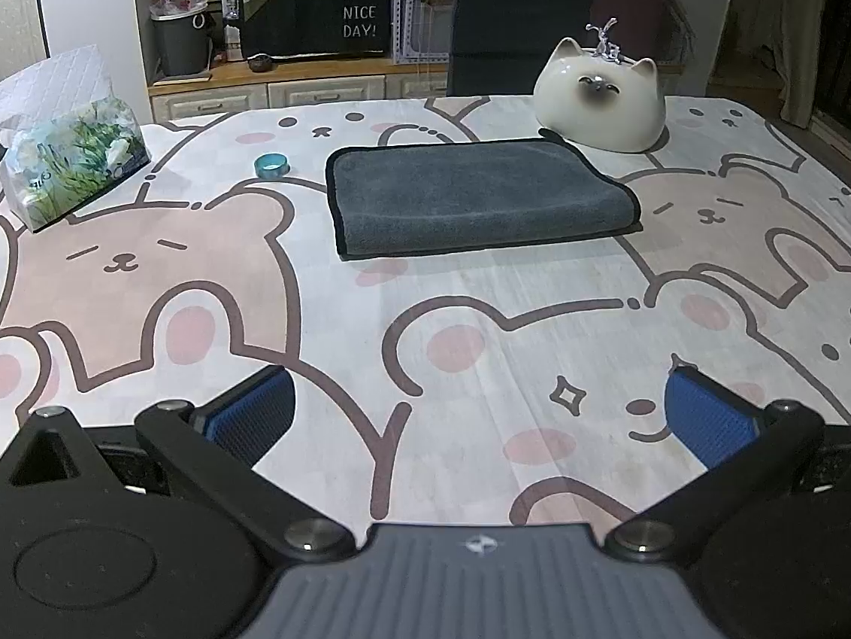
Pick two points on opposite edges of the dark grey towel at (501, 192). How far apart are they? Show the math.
Real span ≈ 30.2 cm
Endpoints: (329, 205), (621, 184)
Apparent span = √((621 - 329)² + (205 - 184)²) = 293 px
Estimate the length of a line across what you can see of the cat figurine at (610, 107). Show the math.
Real span ≈ 17.7 cm
Endpoints: (556, 47), (647, 148)
Apparent span = √((647 - 556)² + (148 - 47)²) = 136 px
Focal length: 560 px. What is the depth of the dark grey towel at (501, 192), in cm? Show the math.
Depth = focal length · real span / apparent span = 560 · 30.2 / 293 = 57.7 cm
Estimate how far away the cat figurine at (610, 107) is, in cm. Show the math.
Depth = focal length · real span / apparent span = 560 · 17.7 / 136 = 72.9 cm
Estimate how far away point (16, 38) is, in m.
1.59
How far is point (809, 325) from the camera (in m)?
0.47
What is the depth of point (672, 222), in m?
0.59
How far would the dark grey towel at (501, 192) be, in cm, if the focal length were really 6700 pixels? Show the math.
Depth = focal length · real span / apparent span = 6700 · 30.2 / 293 = 690.6 cm
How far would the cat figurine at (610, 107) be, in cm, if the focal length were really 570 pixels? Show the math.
Depth = focal length · real span / apparent span = 570 · 17.7 / 136 = 74.2 cm
